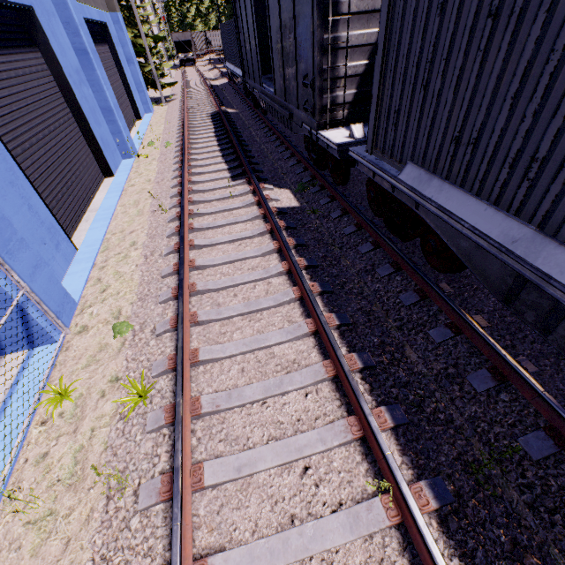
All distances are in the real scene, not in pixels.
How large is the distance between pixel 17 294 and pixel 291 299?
4.01 metres

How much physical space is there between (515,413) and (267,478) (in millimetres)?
2925

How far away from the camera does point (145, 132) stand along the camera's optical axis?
50.4ft

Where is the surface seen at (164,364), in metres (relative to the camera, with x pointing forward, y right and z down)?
(4.04, -1.69, 1.17)

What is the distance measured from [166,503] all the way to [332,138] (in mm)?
7160

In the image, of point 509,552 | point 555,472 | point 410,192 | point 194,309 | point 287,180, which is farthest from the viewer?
point 287,180

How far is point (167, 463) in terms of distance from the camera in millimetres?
3189

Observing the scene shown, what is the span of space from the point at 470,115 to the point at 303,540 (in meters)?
4.90

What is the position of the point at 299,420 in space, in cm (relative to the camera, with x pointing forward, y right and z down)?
(344, 21, 168)

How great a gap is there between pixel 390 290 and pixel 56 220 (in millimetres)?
7210

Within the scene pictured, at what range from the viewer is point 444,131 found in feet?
12.4

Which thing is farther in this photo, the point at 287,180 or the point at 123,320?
the point at 287,180

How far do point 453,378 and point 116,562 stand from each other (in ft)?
13.7

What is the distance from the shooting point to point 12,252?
13.7 feet

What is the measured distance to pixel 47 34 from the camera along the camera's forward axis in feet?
26.2

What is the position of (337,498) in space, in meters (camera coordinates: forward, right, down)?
(2.84, 0.55, 2.17)

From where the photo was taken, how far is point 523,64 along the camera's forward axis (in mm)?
2707

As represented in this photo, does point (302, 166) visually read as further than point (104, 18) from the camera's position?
No

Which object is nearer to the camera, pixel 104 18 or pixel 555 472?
pixel 555 472

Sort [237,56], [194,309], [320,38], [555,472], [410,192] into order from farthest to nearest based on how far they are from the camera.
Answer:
[237,56], [320,38], [194,309], [410,192], [555,472]

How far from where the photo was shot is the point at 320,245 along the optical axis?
6.18 meters

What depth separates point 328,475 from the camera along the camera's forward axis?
2.98 metres

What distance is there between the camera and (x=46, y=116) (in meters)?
7.54
